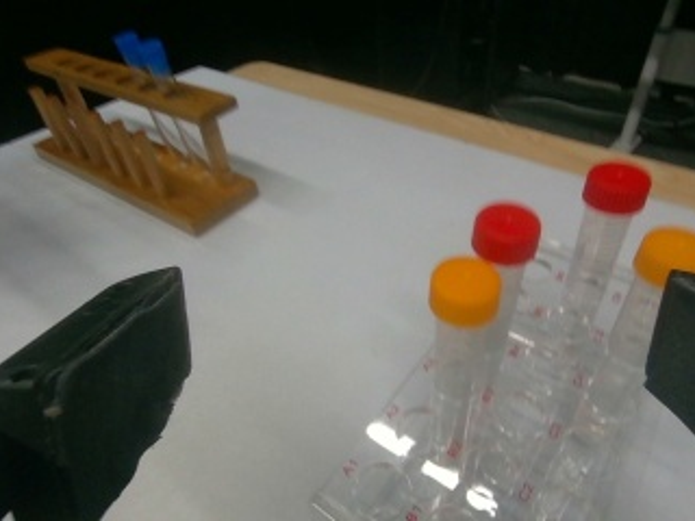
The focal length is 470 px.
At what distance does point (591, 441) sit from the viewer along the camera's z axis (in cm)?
14.9

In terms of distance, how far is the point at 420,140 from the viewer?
1.480ft

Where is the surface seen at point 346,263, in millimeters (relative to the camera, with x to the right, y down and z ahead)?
(0, 2, 326)

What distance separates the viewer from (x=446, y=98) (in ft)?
5.176

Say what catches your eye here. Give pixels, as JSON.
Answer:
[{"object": "clear rack", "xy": [474, 456]}]

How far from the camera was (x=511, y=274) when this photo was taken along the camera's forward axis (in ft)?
0.485

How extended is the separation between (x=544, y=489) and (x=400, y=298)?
0.545 feet

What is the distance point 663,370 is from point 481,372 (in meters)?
0.085

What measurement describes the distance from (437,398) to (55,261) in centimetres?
30.9

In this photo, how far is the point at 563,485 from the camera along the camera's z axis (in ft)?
0.460

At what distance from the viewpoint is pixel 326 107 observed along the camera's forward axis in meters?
0.521

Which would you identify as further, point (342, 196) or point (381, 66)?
point (381, 66)

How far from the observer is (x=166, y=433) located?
0.240 meters

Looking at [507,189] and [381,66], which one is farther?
[381,66]

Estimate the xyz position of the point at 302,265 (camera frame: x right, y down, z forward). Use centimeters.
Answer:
(-3.0, 0.4, 32.8)

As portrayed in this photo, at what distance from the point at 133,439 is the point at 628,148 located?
1764 mm

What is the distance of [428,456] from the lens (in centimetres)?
15.2

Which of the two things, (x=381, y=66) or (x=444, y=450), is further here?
(x=381, y=66)
